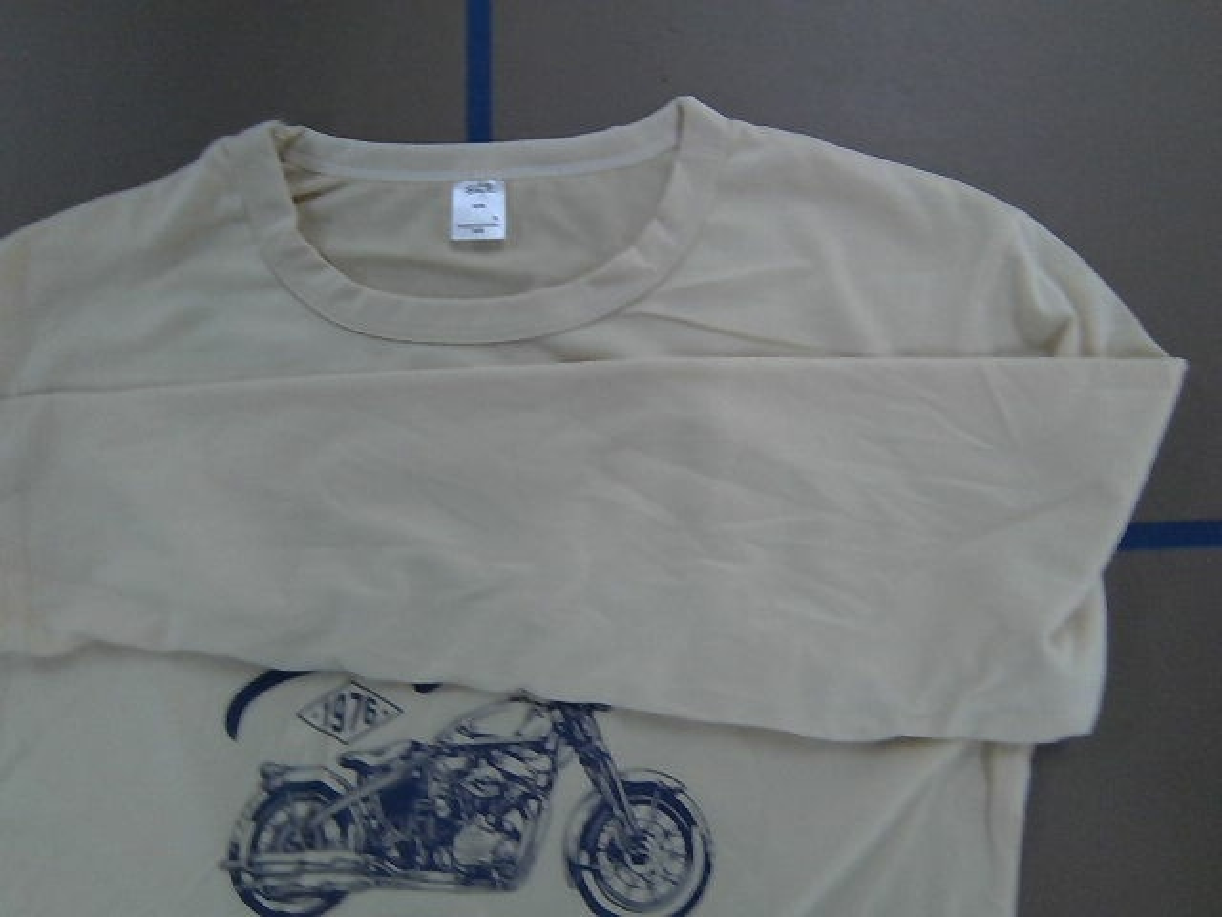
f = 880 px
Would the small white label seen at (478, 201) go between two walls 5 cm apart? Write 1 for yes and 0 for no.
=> 1
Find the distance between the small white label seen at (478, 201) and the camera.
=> 34.7 cm
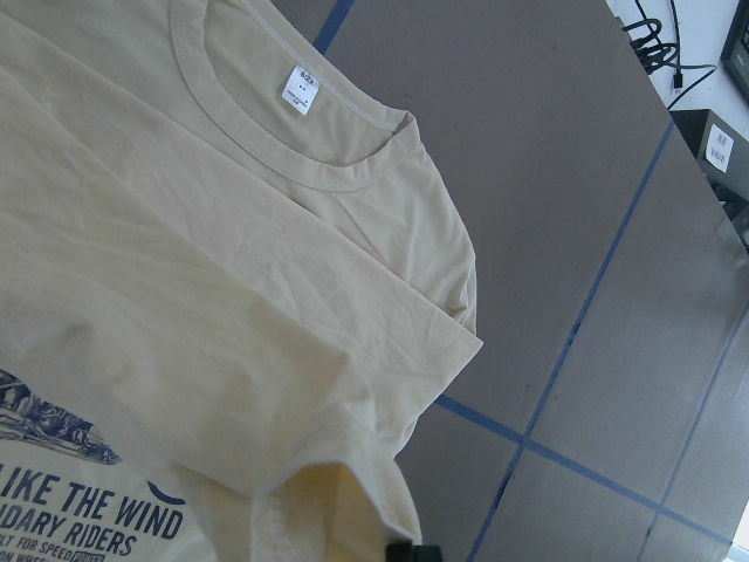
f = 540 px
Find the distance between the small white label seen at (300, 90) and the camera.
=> 34.7 cm
